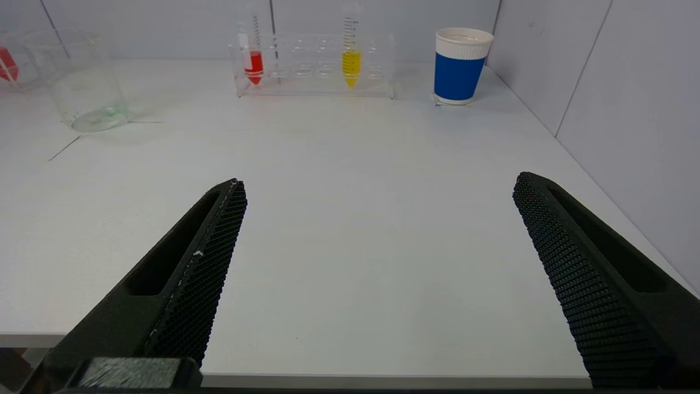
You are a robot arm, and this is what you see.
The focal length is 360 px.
Query: Which one is closer to the lens, point column 65, row 287 or point column 445, row 106, in this image?
Result: point column 65, row 287
Query: From the camera's point of view, is point column 425, row 125 more than 40 inches away? Reply YES or NO.
Result: NO
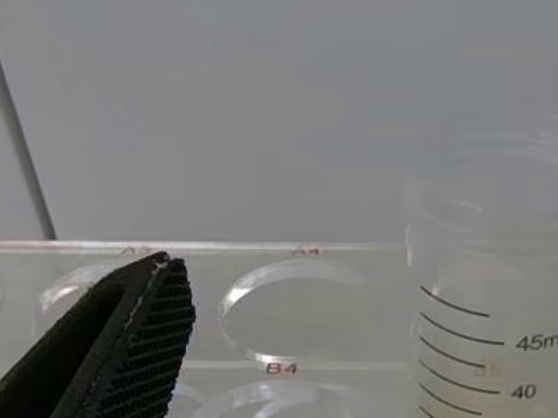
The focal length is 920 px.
Query: Which one is closer to the lens, point column 548, row 352 or point column 100, row 2, in this image?
Result: point column 548, row 352
Query: From the camera's point of view, is point column 161, row 200 more than 5.8 inches away? Reply YES or NO.
Result: YES
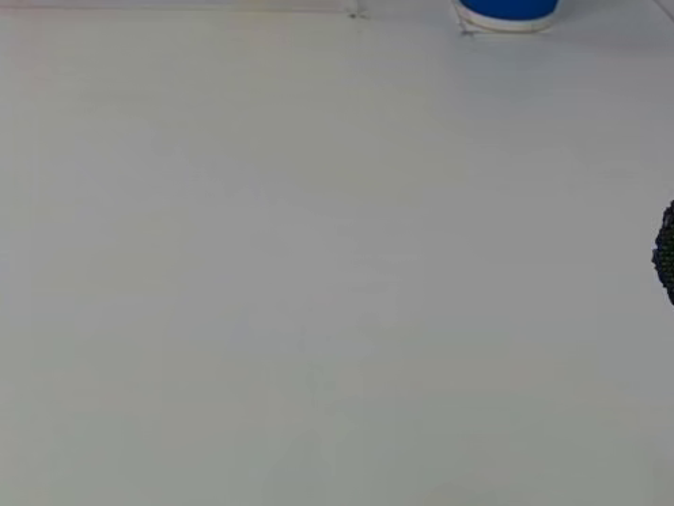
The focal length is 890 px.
Query: Which one is closer to the lens, point column 424, row 57 or point column 397, row 384, in this image?
Result: point column 397, row 384
Query: From the camera's point of view, is point column 273, row 465 more than 20 inches away? Reply YES or NO.
Result: NO
